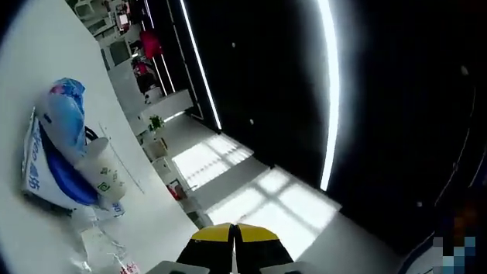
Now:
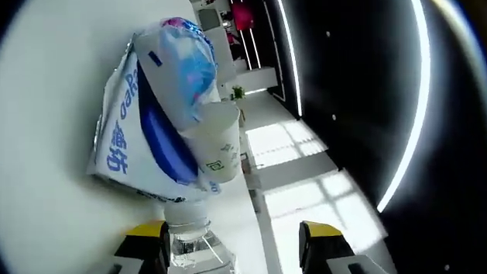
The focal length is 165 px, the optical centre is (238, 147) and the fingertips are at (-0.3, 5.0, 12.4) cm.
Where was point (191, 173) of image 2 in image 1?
[89, 196]
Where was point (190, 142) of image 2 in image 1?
[82, 172]
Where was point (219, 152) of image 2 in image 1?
[101, 175]
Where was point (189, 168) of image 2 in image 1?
[86, 193]
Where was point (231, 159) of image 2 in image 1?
[113, 179]
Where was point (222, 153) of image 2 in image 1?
[103, 175]
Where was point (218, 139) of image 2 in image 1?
[99, 163]
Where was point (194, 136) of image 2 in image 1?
[83, 167]
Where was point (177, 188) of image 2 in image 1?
[79, 206]
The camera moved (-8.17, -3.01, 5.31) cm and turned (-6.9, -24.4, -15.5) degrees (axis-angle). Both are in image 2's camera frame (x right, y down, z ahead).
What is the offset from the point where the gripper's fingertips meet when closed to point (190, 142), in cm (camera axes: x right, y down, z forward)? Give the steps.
Match in image 1: (82, 172)
Lens distortion: too large to triangulate
Estimated depth ≈ 16.2 cm
Right of the camera = (x − centre x) × depth ÷ focal length = (190 − 238) × 16.2 ÷ 165 = -4.7 cm
Down from the camera = (y − centre y) × depth ÷ focal length = (142 − 147) × 16.2 ÷ 165 = -0.5 cm
Offset = (right, down, depth) − fingertips = (-4.7, -0.5, 16.2) − (-0.3, 5.0, 12.4) = (-4.4, -5.5, 3.8) cm
Is that point where the fingertips would close? no
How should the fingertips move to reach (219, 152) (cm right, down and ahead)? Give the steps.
Match in image 1: (101, 175)
Lens distortion: too large to triangulate
Estimated depth ≈ 17.3 cm
Right of the camera = (x − centre x) × depth ÷ focal length = (219 − 238) × 17.3 ÷ 165 = -2.0 cm
Down from the camera = (y − centre y) × depth ÷ focal length = (152 − 147) × 17.3 ÷ 165 = 0.5 cm
Offset = (right, down, depth) − fingertips = (-2.0, 0.5, 17.3) − (-0.3, 5.0, 12.4) = (-1.7, -4.5, 4.9) cm
Is that point where the fingertips would close? no
